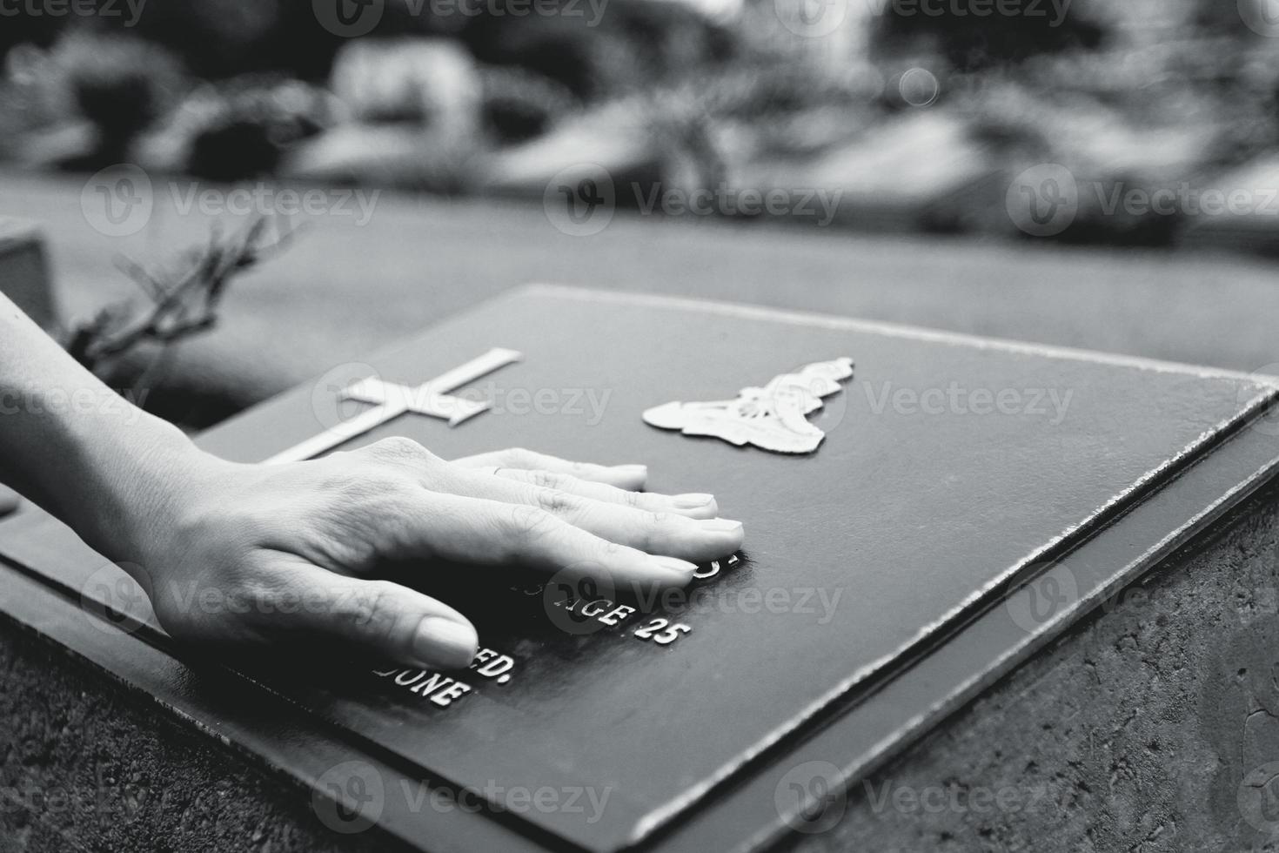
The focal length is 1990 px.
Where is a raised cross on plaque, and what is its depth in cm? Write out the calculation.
Location: (405, 403)
Edge pixels: (269, 460), (519, 357)
Size in the image = sqrt((519 - 269)^2 + (460 - 357)^2) = 270 px
Actual size: about 8.5 cm
Depth = focal length * actual size / size in the image = 1990 * 8.5 / 270 = 62.6 cm
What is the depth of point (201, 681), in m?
0.486
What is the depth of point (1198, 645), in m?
0.516
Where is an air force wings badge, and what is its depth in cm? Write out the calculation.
Location: (761, 409)
Edge pixels: (646, 422), (851, 373)
Size in the image = sqrt((851 - 646)^2 + (422 - 373)^2) = 211 px
Actual size: about 6.1 cm
Depth = focal length * actual size / size in the image = 1990 * 6.1 / 211 = 57.5 cm
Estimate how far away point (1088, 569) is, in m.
0.480
